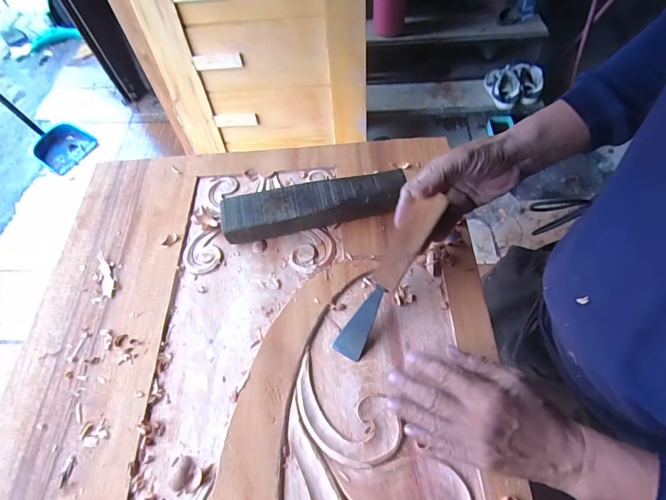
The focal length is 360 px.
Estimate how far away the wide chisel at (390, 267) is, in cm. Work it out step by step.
Edges: (439, 193), (341, 355)
Real size ≈ 22.2 cm
Size in pixels = √((439 - 341)² + (355 - 193)²) = 189 px
Distance from the camera = focal length · real size / size in pixels = 360 · 22.2 / 189 = 42.3 cm
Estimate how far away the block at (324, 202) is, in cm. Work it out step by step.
Edges: (220, 220), (404, 183)
Real size ≈ 26.6 cm
Size in pixels = √((404 - 220)² + (220 - 183)²) = 188 px
Distance from the camera = focal length · real size / size in pixels = 360 · 26.6 / 188 = 50.9 cm
